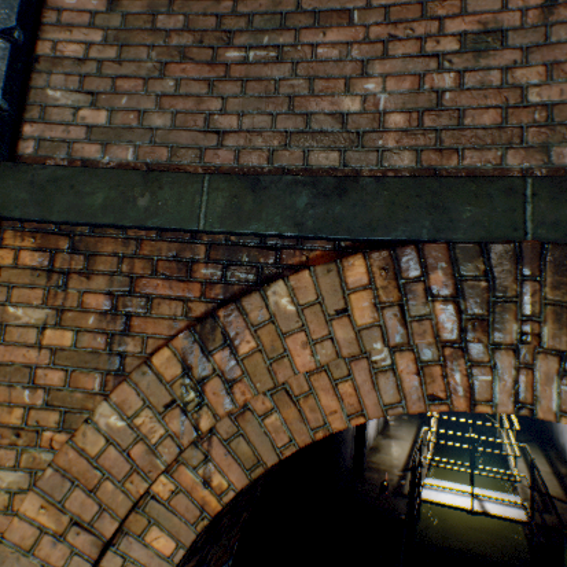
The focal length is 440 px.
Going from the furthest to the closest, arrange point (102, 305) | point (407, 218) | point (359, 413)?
1. point (102, 305)
2. point (359, 413)
3. point (407, 218)

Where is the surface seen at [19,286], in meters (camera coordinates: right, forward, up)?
(-1.28, 2.25, 0.00)

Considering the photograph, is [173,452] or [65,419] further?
[65,419]

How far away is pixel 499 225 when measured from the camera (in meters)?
1.67

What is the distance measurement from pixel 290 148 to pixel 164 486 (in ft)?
5.38

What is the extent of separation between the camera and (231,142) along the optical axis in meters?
2.13

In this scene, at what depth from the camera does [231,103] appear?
2.14 m

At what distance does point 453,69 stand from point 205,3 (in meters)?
1.34

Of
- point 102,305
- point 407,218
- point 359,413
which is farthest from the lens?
point 102,305

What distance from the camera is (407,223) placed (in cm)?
179

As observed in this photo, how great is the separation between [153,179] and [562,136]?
5.95ft

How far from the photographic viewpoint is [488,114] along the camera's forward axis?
1792 mm

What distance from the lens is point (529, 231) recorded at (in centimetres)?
164

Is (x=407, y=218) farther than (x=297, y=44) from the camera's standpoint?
No

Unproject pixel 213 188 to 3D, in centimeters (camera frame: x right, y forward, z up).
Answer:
(-32, 203, 45)

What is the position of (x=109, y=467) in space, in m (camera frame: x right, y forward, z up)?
(-0.73, 2.04, -0.76)

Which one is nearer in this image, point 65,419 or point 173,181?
point 173,181

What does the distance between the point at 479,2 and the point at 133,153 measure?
5.96 feet

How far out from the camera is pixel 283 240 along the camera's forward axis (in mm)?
2053

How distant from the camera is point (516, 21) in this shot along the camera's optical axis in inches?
69.2

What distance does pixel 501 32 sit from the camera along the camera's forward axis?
1777 millimetres

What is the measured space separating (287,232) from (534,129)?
114cm

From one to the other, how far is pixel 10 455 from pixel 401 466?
31.1 feet
